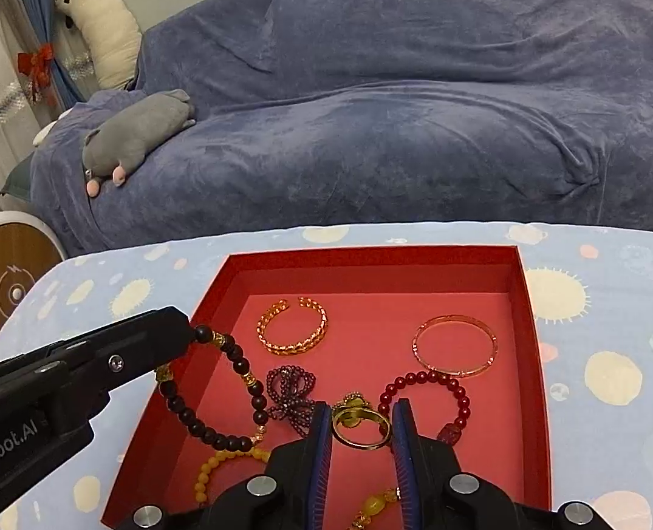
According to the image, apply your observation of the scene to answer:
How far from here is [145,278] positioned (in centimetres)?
44.1

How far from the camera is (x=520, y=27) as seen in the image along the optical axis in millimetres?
843

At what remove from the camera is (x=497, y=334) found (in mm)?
252

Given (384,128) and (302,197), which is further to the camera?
(302,197)

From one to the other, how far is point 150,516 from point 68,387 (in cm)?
3.3

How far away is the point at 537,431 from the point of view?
15.9 centimetres

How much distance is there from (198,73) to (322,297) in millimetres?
1342

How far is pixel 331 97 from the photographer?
1.020 metres

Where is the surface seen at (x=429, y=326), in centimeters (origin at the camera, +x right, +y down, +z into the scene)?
(7.8, 4.6, 27.5)

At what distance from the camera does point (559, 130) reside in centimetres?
66.0

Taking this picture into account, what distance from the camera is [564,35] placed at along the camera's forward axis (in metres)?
0.799

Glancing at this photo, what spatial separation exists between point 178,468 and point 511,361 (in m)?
0.251

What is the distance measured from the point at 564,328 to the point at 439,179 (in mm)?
552

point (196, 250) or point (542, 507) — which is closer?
point (542, 507)

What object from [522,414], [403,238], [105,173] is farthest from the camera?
[105,173]

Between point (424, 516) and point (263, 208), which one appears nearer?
point (424, 516)

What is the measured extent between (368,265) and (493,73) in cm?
92.2

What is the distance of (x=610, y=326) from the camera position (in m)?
0.229

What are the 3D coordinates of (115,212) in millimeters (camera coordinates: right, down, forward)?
(-625, -174, 990)

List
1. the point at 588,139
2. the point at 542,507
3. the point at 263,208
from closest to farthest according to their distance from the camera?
the point at 542,507, the point at 588,139, the point at 263,208

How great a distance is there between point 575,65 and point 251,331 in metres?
1.104

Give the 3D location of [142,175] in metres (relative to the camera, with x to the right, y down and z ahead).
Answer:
(-0.530, -0.271, 0.976)

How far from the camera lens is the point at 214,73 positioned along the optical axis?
1267 mm
